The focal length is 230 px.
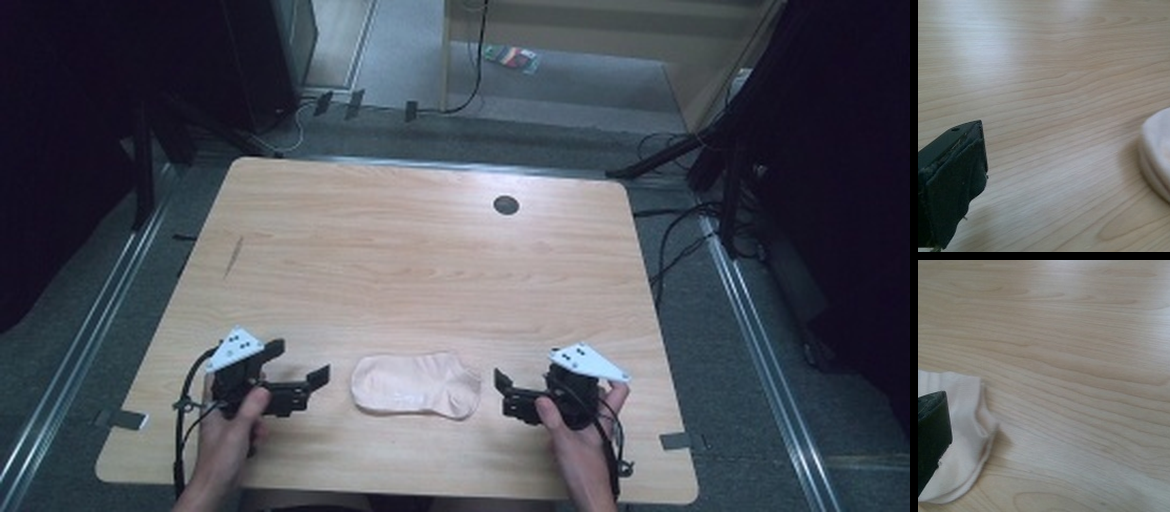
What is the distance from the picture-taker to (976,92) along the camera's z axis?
0.572 feet

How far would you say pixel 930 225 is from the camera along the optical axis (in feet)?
0.210

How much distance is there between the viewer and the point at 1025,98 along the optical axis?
0.181m

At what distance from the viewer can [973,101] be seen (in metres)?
0.169

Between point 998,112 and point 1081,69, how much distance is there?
3.76 inches

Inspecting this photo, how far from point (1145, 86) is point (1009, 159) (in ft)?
0.515

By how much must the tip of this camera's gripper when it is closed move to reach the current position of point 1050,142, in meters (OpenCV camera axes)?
(-0.018, 0.004, 0.048)

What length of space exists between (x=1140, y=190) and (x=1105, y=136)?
0.155 feet

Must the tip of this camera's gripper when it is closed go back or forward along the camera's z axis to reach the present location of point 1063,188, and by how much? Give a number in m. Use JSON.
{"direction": "forward", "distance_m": 0.029}

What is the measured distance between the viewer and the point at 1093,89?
0.663 ft

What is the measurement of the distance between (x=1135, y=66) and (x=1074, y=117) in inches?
4.54

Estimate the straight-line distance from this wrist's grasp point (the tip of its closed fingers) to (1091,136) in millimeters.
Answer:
59

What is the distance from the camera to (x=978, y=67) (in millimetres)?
191

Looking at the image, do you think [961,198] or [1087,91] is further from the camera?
[1087,91]

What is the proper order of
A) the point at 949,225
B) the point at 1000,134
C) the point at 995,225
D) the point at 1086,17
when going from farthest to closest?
the point at 1086,17, the point at 1000,134, the point at 995,225, the point at 949,225

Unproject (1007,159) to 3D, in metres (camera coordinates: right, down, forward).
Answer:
(-0.022, 0.021, 0.146)

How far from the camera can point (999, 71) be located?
0.193 metres

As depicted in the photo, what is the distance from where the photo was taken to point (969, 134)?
84 millimetres

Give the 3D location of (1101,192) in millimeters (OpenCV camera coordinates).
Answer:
(37, 43, 142)

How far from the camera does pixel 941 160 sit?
68 mm

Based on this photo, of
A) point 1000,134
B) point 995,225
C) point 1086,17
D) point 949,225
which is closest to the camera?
point 949,225

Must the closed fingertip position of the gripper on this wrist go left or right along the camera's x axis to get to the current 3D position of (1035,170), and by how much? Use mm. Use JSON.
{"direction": "left", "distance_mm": 28}

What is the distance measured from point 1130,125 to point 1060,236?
0.106 metres

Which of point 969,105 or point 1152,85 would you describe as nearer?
point 969,105

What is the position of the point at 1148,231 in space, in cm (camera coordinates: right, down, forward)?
(6.4, 6.4, 13.2)

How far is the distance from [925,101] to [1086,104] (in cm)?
11.8

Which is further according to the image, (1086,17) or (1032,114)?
(1086,17)
